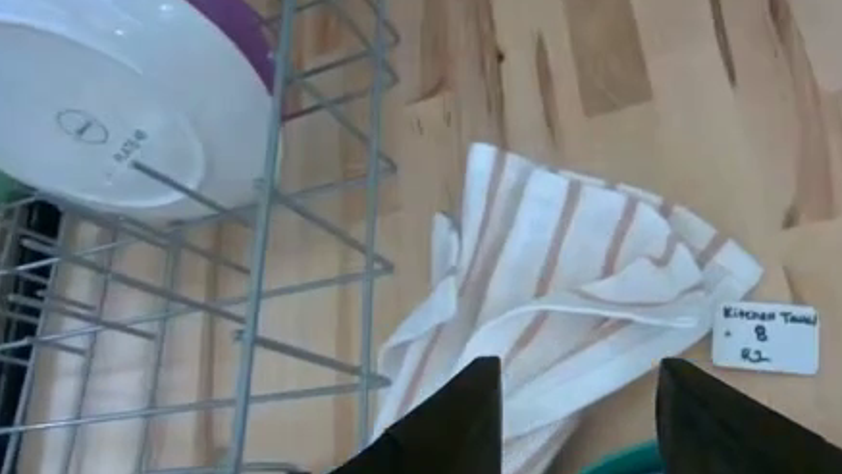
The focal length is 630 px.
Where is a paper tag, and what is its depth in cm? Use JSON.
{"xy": [767, 336], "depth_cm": 31.2}
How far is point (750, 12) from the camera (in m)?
0.38
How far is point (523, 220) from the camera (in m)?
0.34
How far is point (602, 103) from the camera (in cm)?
39.5
